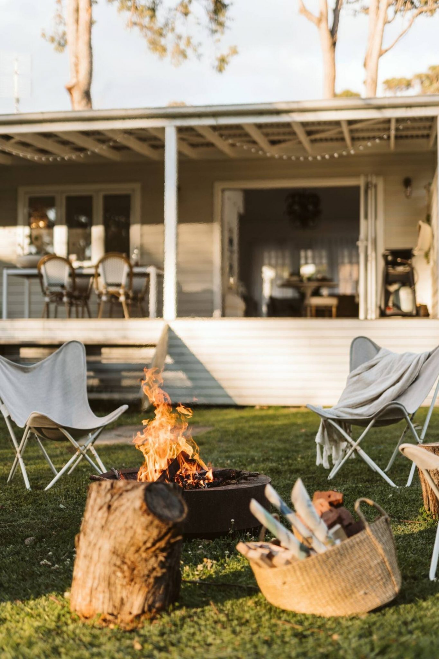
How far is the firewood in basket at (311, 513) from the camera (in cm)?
210.2
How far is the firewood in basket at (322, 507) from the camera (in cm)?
228.9
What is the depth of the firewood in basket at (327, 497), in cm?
231.4
